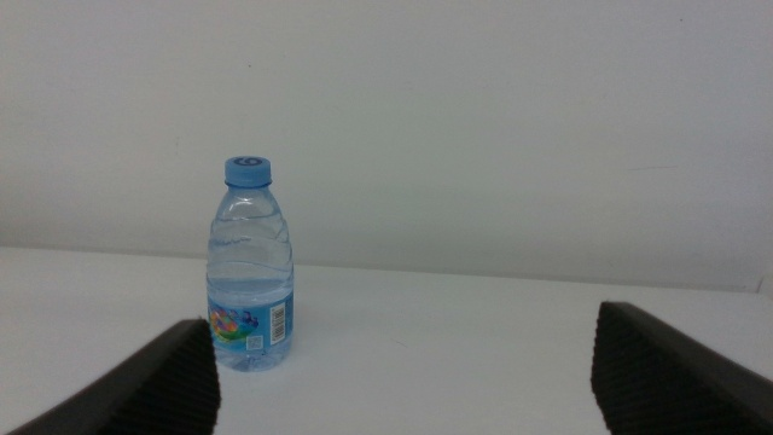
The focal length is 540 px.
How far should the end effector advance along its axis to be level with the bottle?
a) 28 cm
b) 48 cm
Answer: a
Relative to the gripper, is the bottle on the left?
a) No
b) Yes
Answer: b
